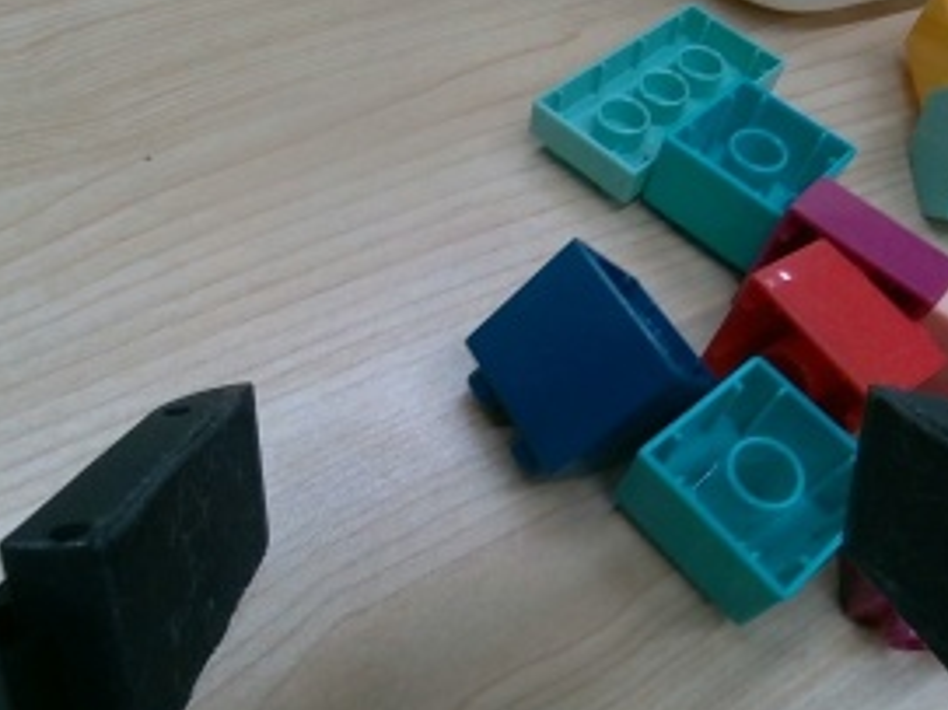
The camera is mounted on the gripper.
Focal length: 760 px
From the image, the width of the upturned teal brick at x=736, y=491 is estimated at 3.7 centimetres.
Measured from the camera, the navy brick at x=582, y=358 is 13.1 centimetres away.
